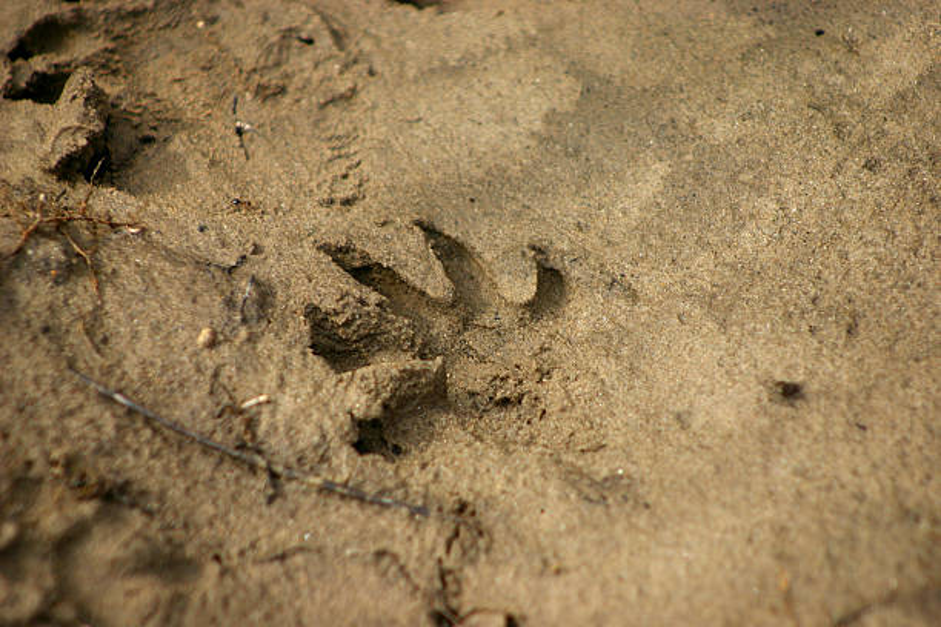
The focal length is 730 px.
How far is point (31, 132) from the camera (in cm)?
21.5
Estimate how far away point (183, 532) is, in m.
0.152
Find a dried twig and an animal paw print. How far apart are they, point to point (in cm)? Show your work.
Dried twig: at (257, 457), depth ~ 16.1 cm
Animal paw print: at (431, 343), depth ~ 19.7 cm
Difference in the image plane ~ 4.3 cm
Depth difference = 19.7 - 16.1 = 3.6 cm
Straight-line distance = sqrt(difference in the image plane**2 + depth difference**2) = sqrt(4.3**2 + 3.6**2) = 5.6 cm
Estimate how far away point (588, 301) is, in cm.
19.9
